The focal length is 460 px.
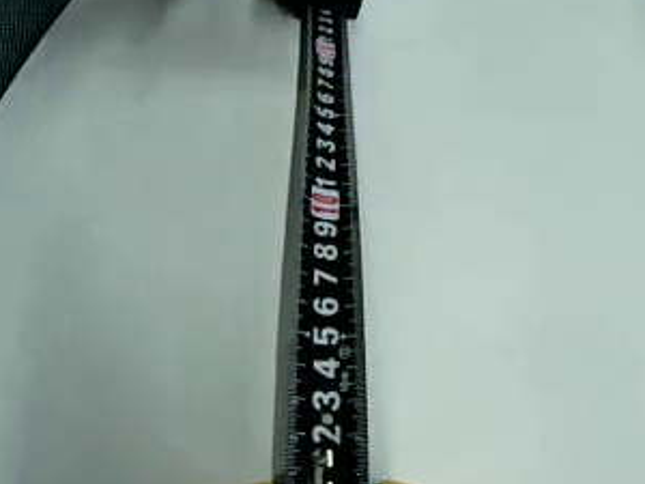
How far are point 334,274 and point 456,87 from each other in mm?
132

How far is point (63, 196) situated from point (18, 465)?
0.115m

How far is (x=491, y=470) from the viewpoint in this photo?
12.7cm

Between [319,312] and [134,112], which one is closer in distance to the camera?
[319,312]

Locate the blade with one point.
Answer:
[323, 252]

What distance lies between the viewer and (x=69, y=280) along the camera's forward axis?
15.9 centimetres

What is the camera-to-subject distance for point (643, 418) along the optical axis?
133 mm

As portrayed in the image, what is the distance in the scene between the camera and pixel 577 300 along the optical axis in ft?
0.517

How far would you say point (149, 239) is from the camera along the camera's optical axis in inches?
6.64

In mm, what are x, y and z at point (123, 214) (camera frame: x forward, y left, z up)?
(175, 82, 12)

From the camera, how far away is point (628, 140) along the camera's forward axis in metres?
0.204

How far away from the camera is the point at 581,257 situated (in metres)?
0.167

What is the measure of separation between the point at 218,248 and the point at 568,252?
14.0cm

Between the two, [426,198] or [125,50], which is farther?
[125,50]

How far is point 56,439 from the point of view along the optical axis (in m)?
0.128

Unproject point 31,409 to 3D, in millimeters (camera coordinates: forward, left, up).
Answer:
(133, 106, -60)

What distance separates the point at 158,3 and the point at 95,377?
24.2 cm

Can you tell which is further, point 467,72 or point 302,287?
point 467,72
